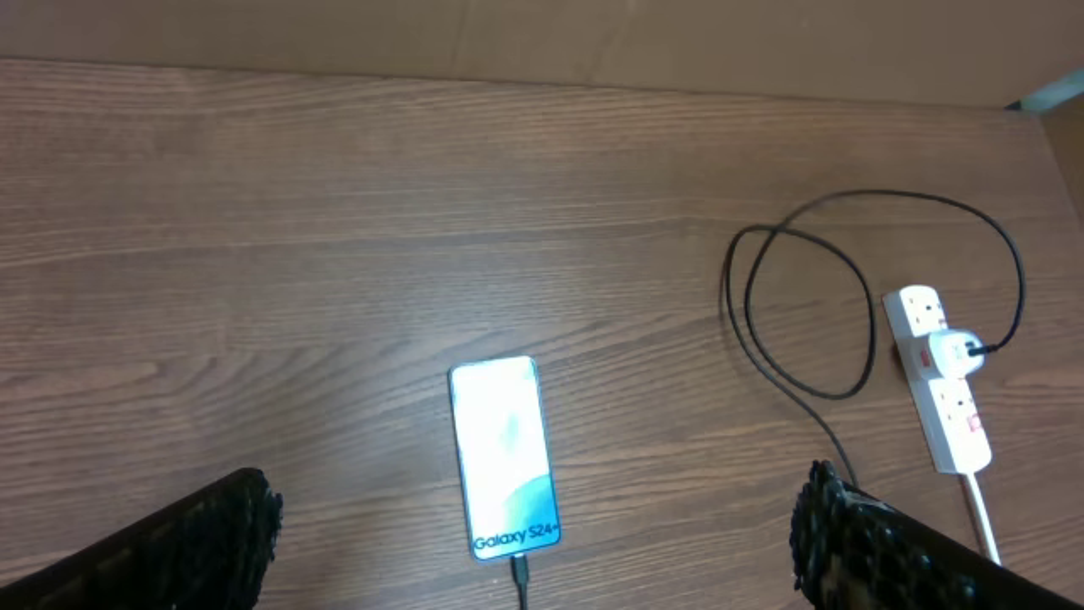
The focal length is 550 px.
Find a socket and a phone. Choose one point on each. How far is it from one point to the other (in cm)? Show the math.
Socket: at (957, 441), depth ≈ 59.5 cm
Phone: at (510, 492), depth ≈ 46.0 cm
Gap across the image ≈ 48.1 cm
Depth gap = 59.5 − 46.0 = 13.5 cm
Distance = √(gap across the image² + depth gap²) = √(48.1² + 13.5²) = 50.0 cm
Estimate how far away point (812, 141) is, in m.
0.68
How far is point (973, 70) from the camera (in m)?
0.69
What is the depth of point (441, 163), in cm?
52.3
